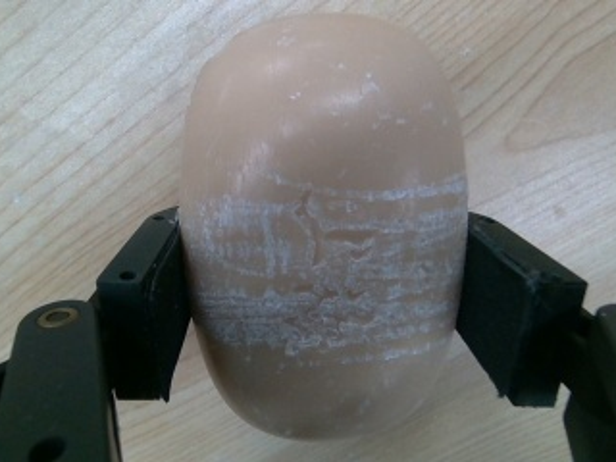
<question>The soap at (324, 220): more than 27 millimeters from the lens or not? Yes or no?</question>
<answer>Yes</answer>
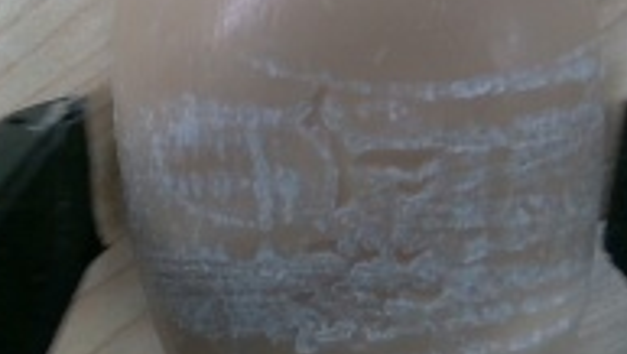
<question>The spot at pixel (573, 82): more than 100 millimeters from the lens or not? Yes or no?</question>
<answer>No</answer>
